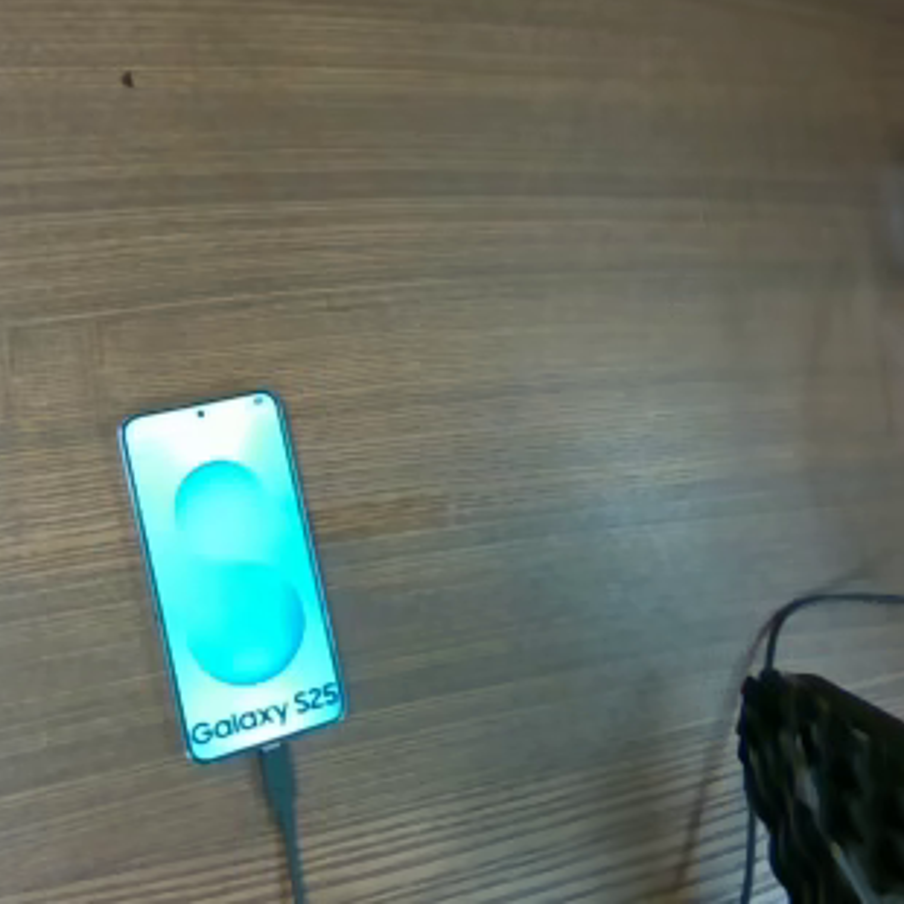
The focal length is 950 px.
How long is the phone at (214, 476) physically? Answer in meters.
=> 0.143
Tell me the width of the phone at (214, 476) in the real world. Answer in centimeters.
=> 6.9
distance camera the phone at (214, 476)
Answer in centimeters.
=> 39.9
